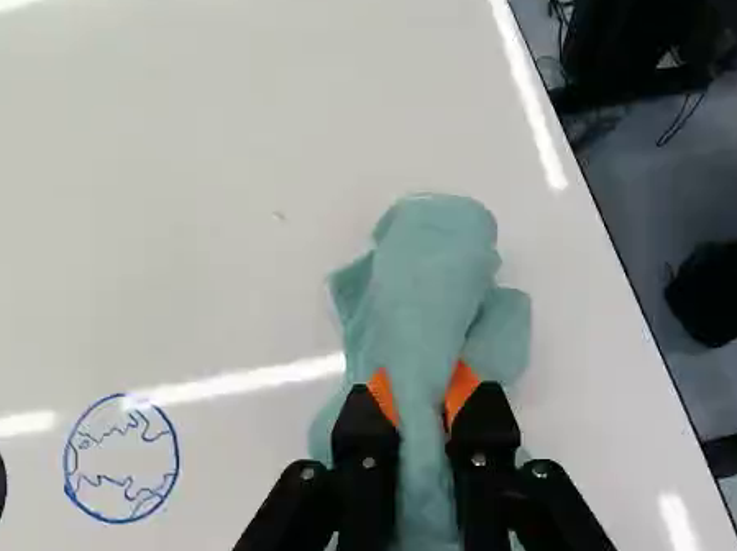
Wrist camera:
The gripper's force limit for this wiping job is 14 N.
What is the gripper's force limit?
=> The gripper's force limit is 14 N.
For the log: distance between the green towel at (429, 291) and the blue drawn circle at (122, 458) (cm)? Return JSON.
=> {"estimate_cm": 24.8}
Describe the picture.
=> A black gripper with orange fingertips holds a teal cloth over a glossy white surface that has a round blue drawing with wavy lines inside it.
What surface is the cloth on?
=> A glossy white tabletop or board
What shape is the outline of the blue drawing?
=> The outline of the blue drawing is a circle.
